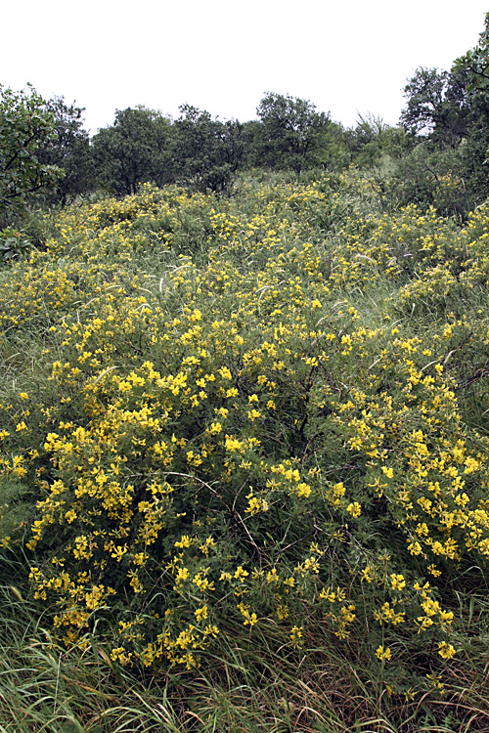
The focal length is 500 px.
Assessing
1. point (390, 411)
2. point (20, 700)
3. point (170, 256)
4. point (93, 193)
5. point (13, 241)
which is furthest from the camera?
point (93, 193)

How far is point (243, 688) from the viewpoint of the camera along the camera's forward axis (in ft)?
6.24

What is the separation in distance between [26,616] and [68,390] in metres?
1.16

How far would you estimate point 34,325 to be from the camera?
4.71 m

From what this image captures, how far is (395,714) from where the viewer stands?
180 cm

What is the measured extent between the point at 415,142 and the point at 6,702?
12640 mm

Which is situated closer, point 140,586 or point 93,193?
point 140,586

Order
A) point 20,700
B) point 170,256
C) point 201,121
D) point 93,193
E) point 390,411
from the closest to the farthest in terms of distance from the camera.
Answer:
point 20,700, point 390,411, point 170,256, point 201,121, point 93,193

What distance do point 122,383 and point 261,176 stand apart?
10.9m

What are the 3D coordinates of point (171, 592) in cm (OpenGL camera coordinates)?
(-30, -94, -207)

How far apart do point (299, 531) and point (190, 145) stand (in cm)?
978

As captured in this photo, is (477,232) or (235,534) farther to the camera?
(477,232)

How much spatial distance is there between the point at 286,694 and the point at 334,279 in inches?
148

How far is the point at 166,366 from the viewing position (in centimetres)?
270

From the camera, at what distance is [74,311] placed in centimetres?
447

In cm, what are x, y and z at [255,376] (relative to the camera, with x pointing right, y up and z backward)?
(6, -6, -275)

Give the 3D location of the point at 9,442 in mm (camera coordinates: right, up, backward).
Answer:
(-1274, -410, -2709)

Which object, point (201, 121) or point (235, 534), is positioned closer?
point (235, 534)

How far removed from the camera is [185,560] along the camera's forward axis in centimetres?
199

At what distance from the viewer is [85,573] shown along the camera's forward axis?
2.07 metres

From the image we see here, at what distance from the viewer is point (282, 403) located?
2.71 metres

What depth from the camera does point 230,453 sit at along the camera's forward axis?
214 cm

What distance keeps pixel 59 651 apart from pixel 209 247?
5244 mm
